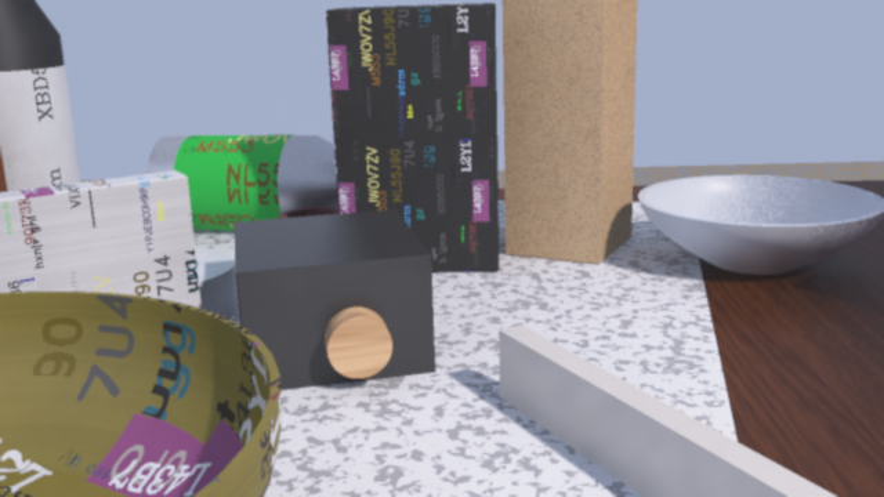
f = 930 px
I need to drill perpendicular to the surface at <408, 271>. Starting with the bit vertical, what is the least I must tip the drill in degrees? 90
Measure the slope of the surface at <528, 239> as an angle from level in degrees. 90
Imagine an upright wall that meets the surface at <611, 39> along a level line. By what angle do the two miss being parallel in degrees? 0
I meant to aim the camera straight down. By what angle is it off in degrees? 74
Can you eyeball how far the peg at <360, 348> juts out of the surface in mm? 10
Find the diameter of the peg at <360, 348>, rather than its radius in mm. 20
